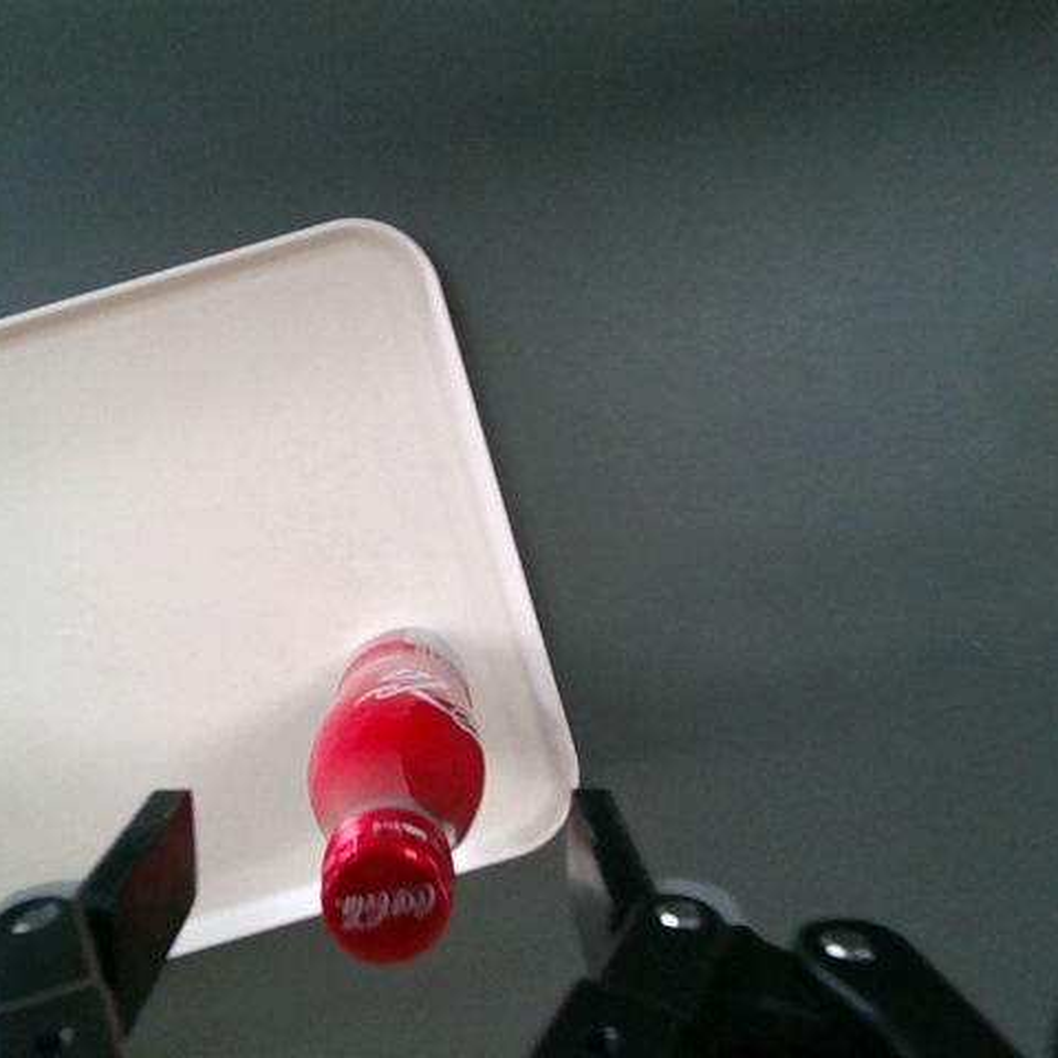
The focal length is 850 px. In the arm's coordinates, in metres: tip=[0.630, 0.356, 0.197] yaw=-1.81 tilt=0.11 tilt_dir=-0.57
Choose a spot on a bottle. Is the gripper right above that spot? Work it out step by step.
Bottle: at (397, 754)
Where the gripper would land: (379, 733)
Gap right in the picture ≈ 0.005 m
Gap up in the picture ≈ -0.004 m
Picture right, in the arm's axes = (cos(yaw), sin(yaw)) = (cos(-1.81), sin(-1.81)) = (-0.237, -0.972)
Picture up, in the arm's axes = (-sin(yaw), cos(yaw)) = (0.972, -0.237)
Move = gap right × picture right + gap up × picture up = 0.005 × (-0.237, -0.972) + (-0.004) × (0.972, -0.237) = (-0.005, -0.004) m
Goal = tip + move = (0.630, 0.356) + (-0.005, -0.004) = (0.625, 0.352) m
Distance to move = √((-0.005)² + (-0.004)²) = 0.006 m
Lined up (within 0.02 m)? 0.006 < 0.02, so yes
